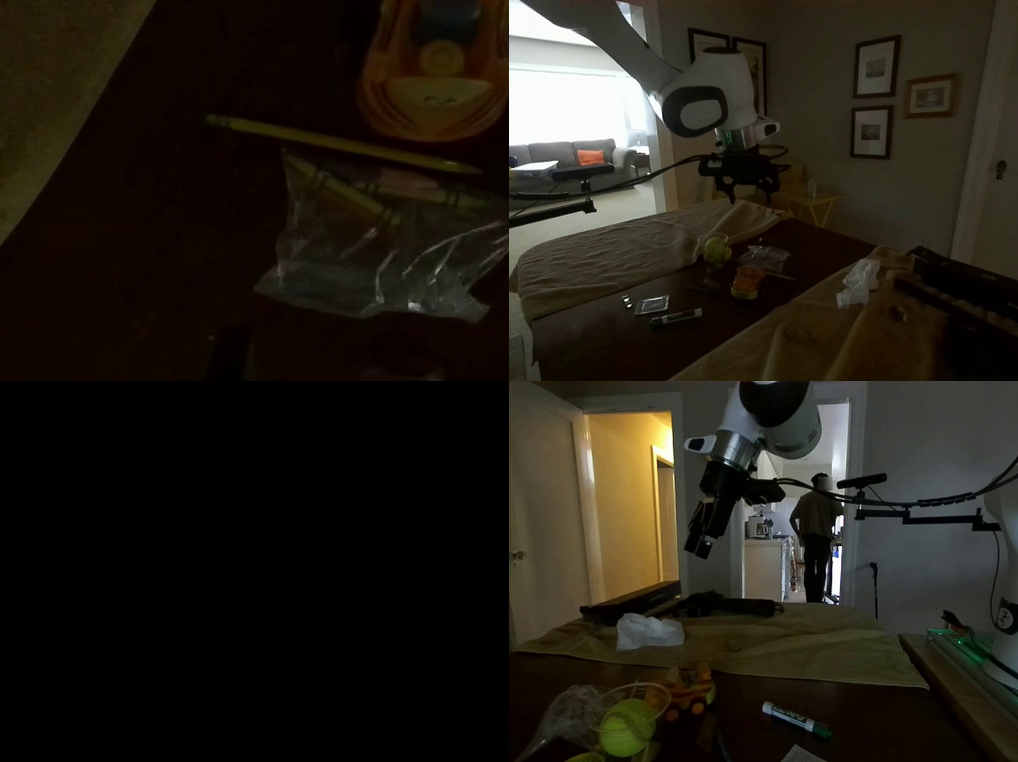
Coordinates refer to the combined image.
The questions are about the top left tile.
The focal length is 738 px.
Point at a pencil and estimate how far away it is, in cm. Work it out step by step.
Location: (343, 146)
Opposite edges: (206, 117), (481, 173)
Apparent span = √((481 − 206)² + (173 − 117)²) = 281 px
Actual span ≈ 16.9 cm
Distance from the camera = focal length × actual span ÷ apparent span = 738 × 16.9 ÷ 281 = 44.4 cm
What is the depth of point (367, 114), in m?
0.377
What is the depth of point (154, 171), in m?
0.467
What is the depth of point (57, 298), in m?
0.549
